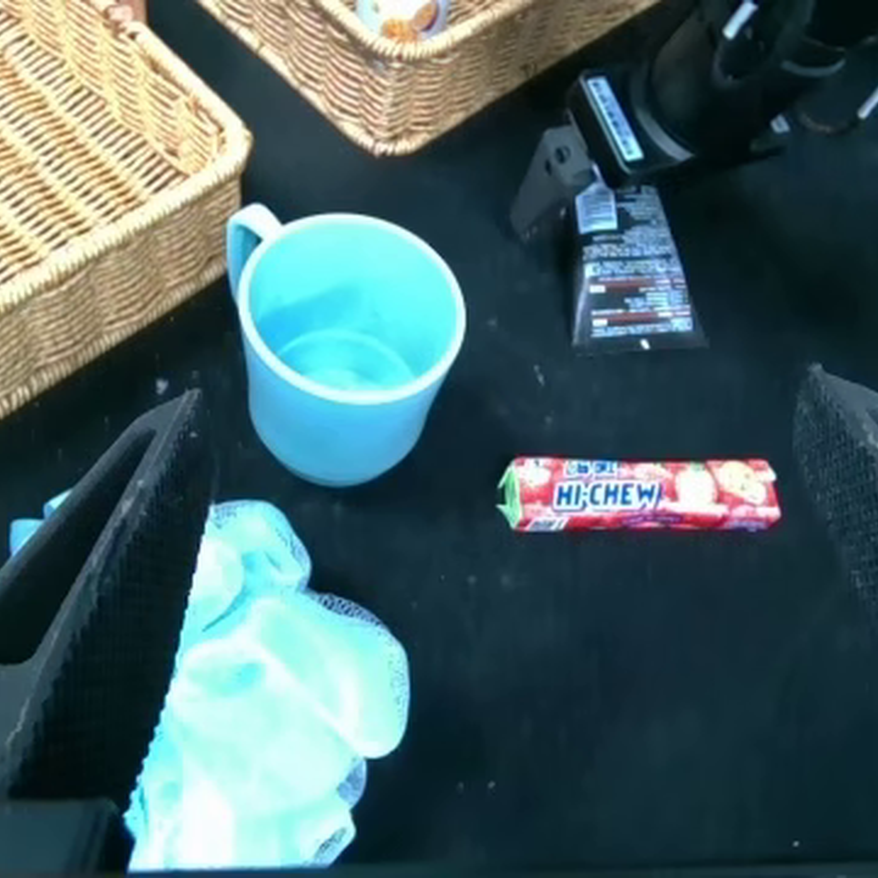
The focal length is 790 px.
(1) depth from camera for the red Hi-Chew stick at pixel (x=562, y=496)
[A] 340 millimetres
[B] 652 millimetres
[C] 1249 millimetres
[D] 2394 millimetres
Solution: [A]
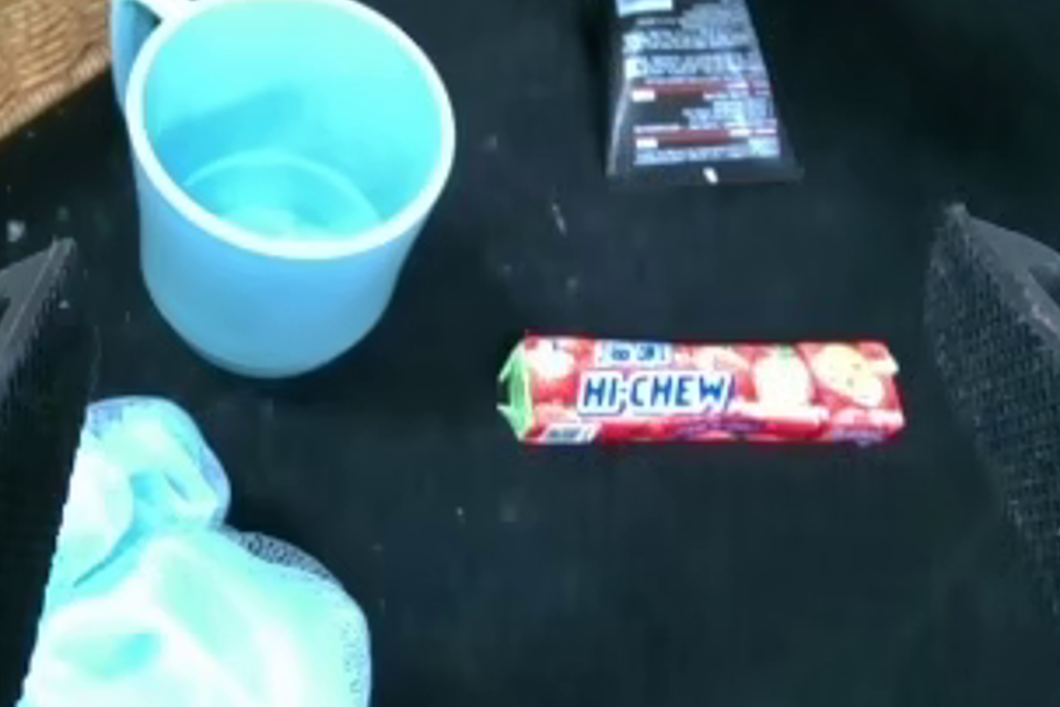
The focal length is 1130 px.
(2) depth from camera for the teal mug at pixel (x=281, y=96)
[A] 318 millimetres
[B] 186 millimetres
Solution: [A]
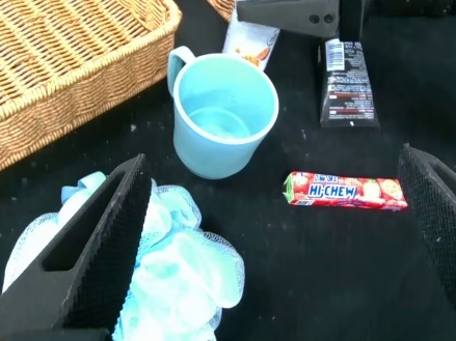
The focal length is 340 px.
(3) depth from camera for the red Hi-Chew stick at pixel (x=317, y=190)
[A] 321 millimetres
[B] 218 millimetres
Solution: [A]
